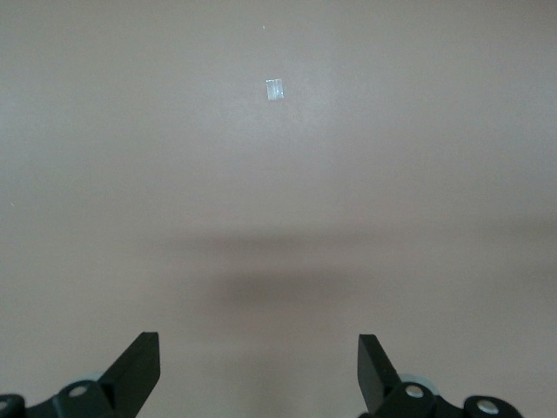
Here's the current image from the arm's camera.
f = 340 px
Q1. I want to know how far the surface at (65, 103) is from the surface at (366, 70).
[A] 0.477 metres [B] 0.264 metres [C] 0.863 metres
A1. A

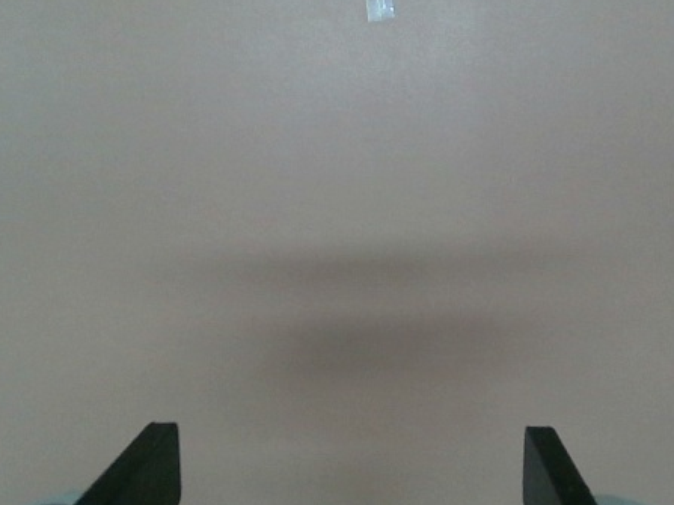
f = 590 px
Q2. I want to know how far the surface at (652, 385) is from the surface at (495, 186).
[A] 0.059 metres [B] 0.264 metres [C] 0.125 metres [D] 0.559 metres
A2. B

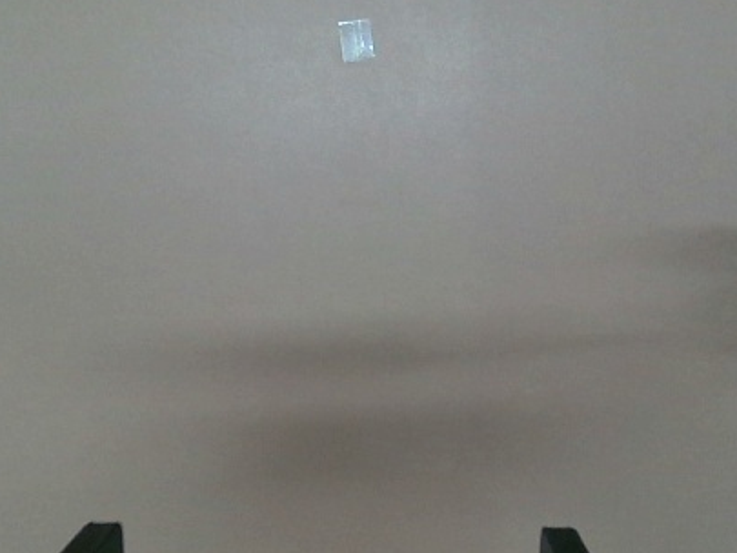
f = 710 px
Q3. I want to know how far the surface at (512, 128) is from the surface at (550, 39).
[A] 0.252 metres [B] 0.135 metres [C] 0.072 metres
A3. C

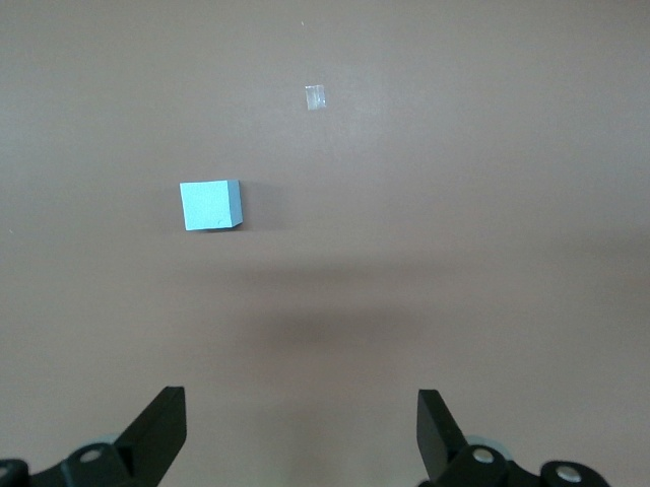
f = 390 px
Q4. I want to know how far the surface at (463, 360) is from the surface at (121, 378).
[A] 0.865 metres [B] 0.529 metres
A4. B

